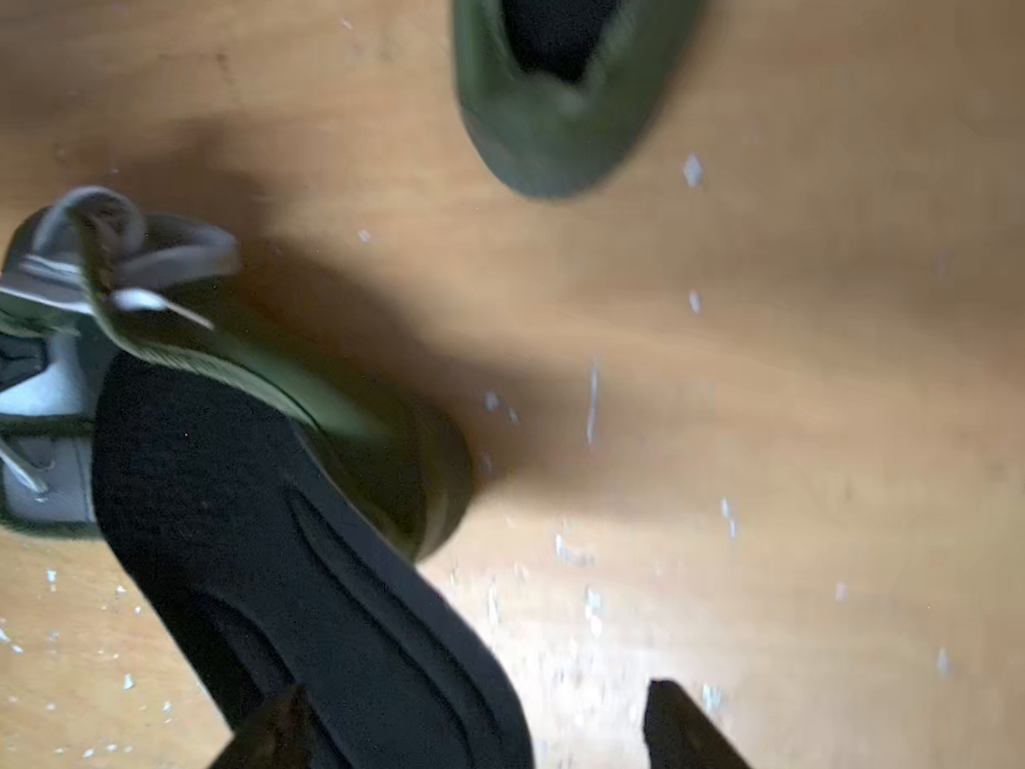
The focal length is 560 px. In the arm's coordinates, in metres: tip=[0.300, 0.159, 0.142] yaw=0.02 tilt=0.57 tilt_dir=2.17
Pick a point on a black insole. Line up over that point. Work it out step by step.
Black insole: at (281, 593)
Where the gripper would land: (573, 536)
Gap right in the picture ≈ -0.077 m
Gap up in the picture ≈ -0.005 m
Picture right, in the arm's axes = (cos(yaw), sin(yaw)) = (cos(0.02), sin(0.02)) = (1.000, 0.020)
Picture up, in the arm's axes = (-sin(yaw), cos(yaw)) = (-0.020, 1.000)
Move = gap right · picture right + gap up · picture up = -0.077 · (1.000, 0.020) + (-0.005) · (-0.020, 1.000) = (-0.077, -0.007) m
Target = tip + move = (0.300, 0.159) + (-0.077, -0.007) = (0.223, 0.152) m
Distance to move = √((-0.077)² + (-0.007)²) = 0.077 m
Lined up to begin with (within 0.02 m)? 0.077 ≥ 0.02, so no
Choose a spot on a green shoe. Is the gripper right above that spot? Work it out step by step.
Green shoe: at (110, 282)
Where the gripper would land: (573, 536)
Gap right in the picture ≈ -0.140 m
Gap up in the picture ≈ 0.086 m
Picture right, in the arm's axes = (cos(yaw), sin(yaw)) = (cos(0.02), sin(0.02)) = (1.000, 0.020)
Picture up, in the arm's axes = (-sin(yaw), cos(yaw)) = (-0.020, 1.000)
Move = gap right · picture right + gap up · picture up = -0.140 · (1.000, 0.020) + 0.086 · (-0.020, 1.000) = (-0.142, 0.083) m
Target = tip + move = (0.300, 0.159) + (-0.142, 0.083) = (0.158, 0.242) m
Distance to move = √((-0.142)² + 0.083²) = 0.164 m
Lined up (within 0.02 m)? 0.164 ≥ 0.02, so no
